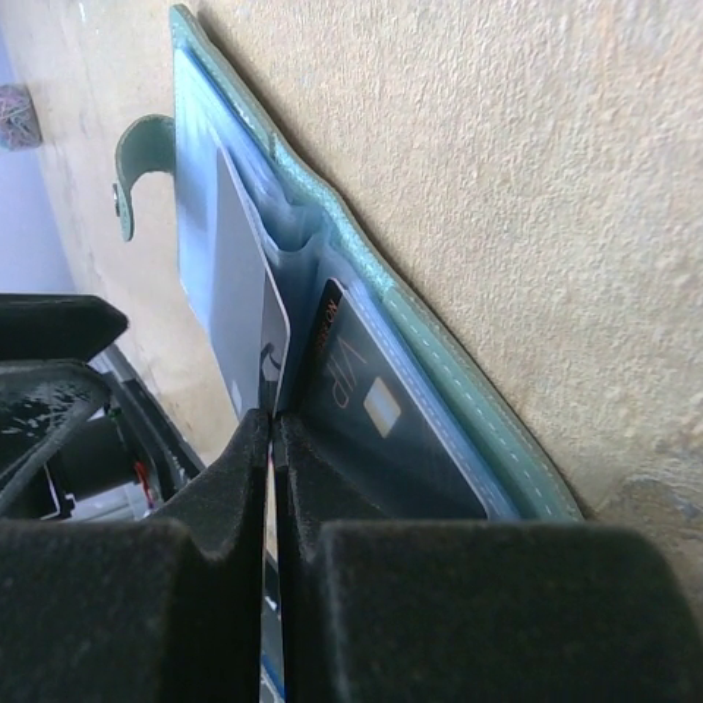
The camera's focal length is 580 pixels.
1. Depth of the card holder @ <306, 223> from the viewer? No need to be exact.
The card holder @ <306, 223> has a depth from the camera of 5 inches.
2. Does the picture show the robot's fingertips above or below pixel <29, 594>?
The robot's fingertips appear above pixel <29, 594> in the picture.
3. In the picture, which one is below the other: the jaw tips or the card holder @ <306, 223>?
In the picture, the jaw tips are below the card holder @ <306, 223>.
